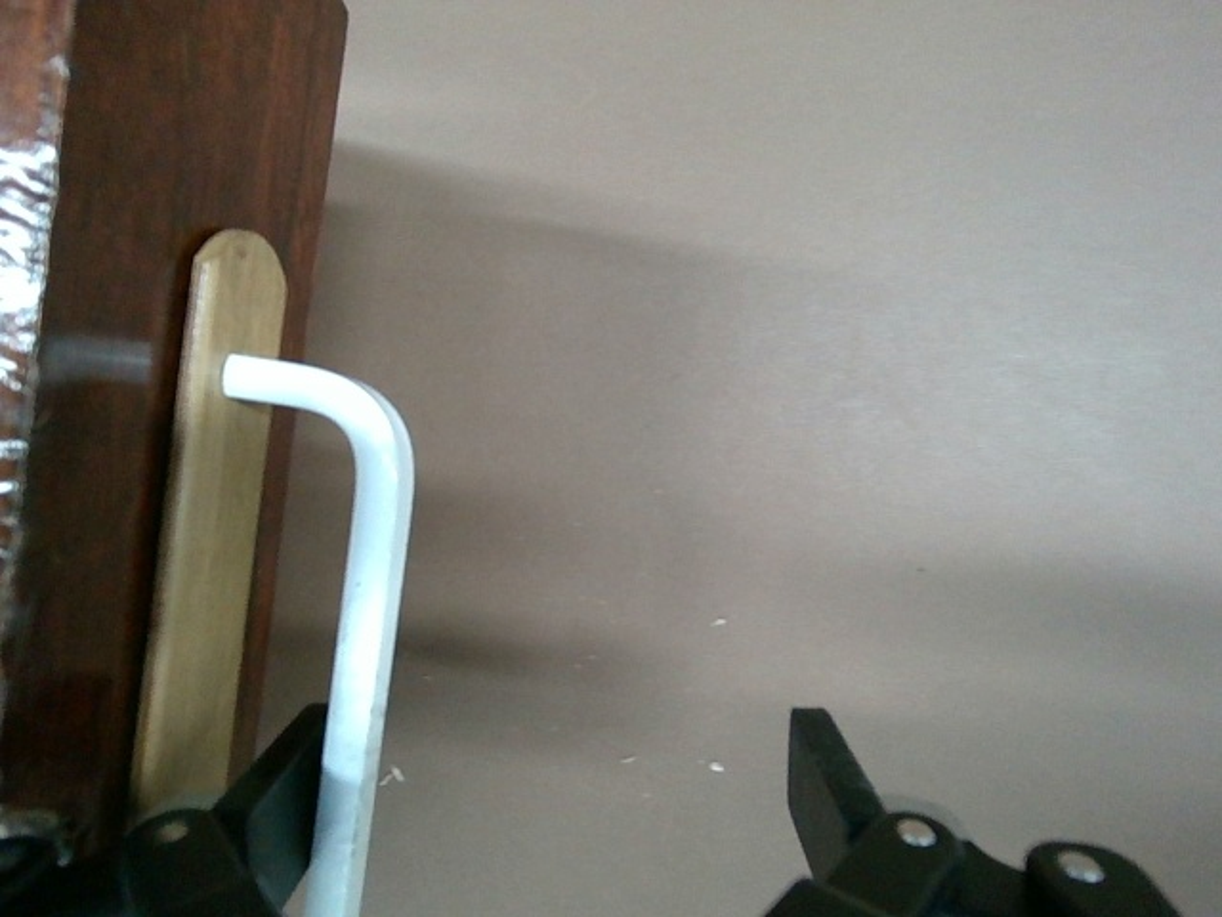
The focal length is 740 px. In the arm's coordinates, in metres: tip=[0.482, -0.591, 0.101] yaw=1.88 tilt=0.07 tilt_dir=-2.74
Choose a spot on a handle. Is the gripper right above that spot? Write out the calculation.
Handle: at (375, 430)
Where the gripper would land: (592, 630)
Gap right in the picture ≈ -0.028 m
Gap up in the picture ≈ 0.070 m
Picture right, in the arm's axes = (cos(yaw), sin(yaw)) = (cos(1.88), sin(1.88)) = (-0.304, 0.953)
Picture up, in the arm's axes = (-sin(yaw), cos(yaw)) = (-0.953, -0.304)
Move = gap right × picture right + gap up × picture up = -0.028 × (-0.304, 0.953) + 0.070 × (-0.953, -0.304) = (-0.058, -0.048) m
New position = tip + move = (0.482, -0.591) + (-0.058, -0.048) = (0.424, -0.639) m
Distance to move = √((-0.058)² + (-0.048)²) = 0.075 m
Lined up (within 0.02 m)? 0.075 ≥ 0.02, so no
